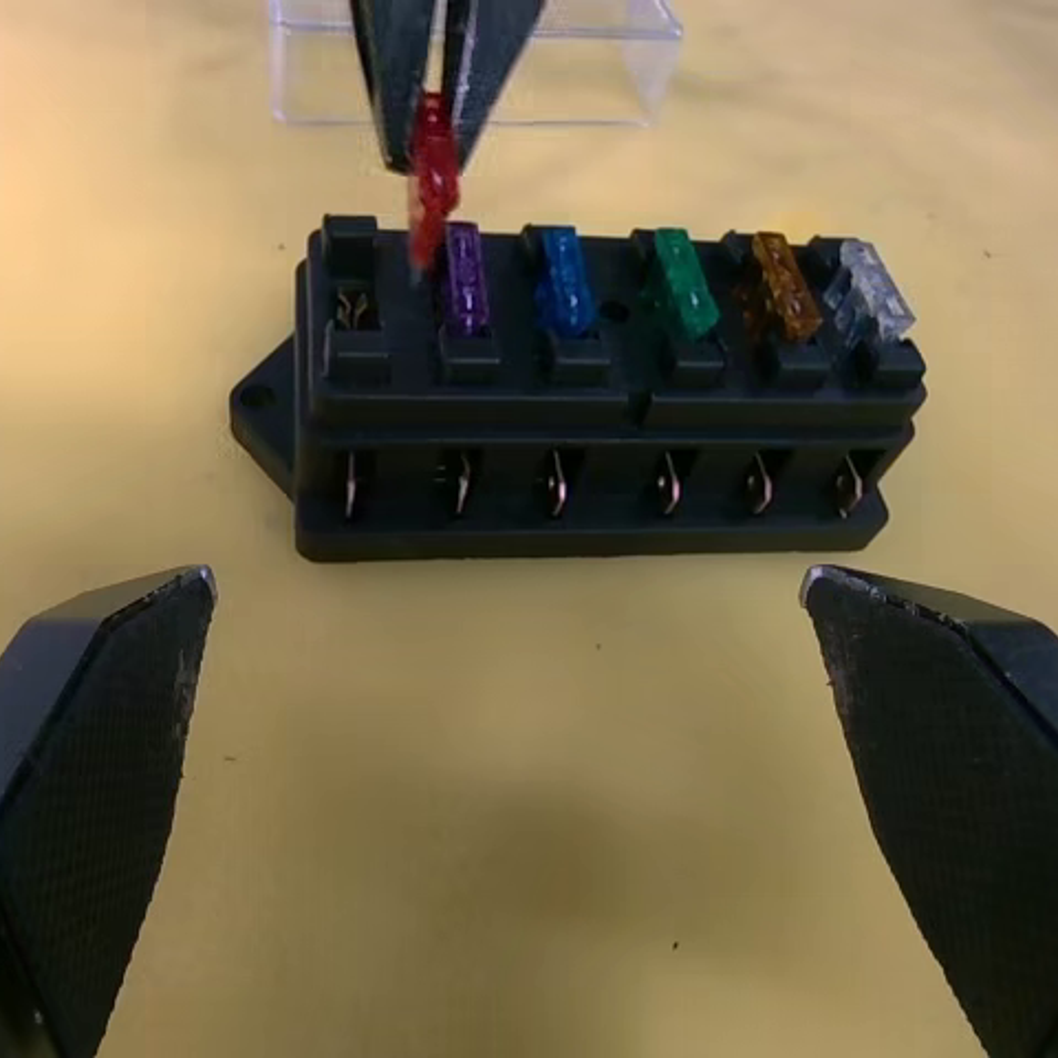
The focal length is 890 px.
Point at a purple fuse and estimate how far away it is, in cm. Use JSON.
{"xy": [463, 281], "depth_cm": 13.0}
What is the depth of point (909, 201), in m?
0.213
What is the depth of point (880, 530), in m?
0.153
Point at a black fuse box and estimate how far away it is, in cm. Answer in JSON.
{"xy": [616, 439], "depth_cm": 13.5}
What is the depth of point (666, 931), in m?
0.111
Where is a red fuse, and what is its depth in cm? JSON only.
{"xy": [435, 144], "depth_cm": 11.6}
